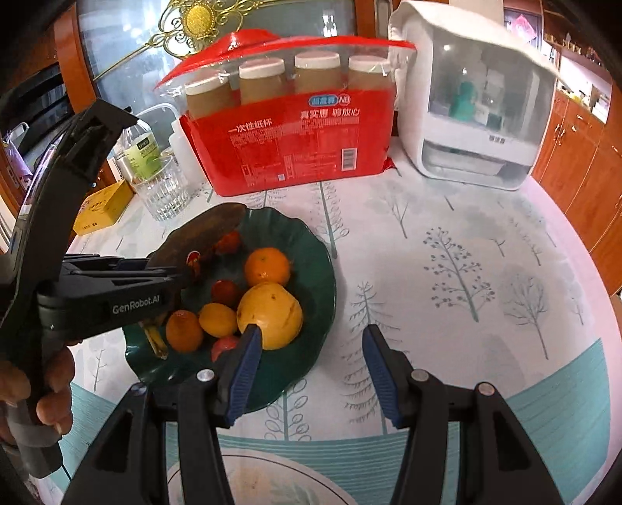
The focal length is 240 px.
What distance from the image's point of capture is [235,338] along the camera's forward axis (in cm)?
18.3

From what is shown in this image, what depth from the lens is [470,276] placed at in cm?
22.7

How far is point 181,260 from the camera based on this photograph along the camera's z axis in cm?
17.3

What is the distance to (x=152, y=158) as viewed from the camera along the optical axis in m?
0.365

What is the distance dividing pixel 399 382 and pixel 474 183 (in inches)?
15.75

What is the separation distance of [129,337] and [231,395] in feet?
0.695

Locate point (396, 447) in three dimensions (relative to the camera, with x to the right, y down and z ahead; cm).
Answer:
(6.9, 14.6, 14.3)

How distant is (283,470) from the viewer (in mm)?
139

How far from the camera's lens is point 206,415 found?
56 mm

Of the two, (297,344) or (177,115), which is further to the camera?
(177,115)

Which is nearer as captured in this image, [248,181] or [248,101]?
[248,101]

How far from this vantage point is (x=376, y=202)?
307mm

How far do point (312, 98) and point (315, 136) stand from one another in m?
0.055

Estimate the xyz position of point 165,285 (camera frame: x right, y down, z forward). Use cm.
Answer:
(-8.7, 1.1, 12.2)

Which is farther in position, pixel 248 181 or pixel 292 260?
pixel 248 181

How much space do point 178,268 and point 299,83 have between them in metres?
0.237

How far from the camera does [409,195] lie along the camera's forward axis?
1.027ft
